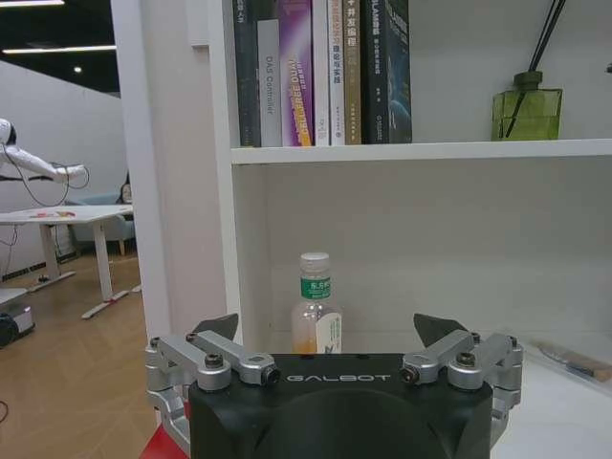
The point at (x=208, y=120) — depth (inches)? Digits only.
26.6

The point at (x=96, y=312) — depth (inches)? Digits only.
111.9

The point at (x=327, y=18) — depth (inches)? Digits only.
18.5

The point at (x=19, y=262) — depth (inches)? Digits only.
152.4

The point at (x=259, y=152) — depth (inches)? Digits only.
17.7

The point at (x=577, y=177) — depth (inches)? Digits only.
25.9

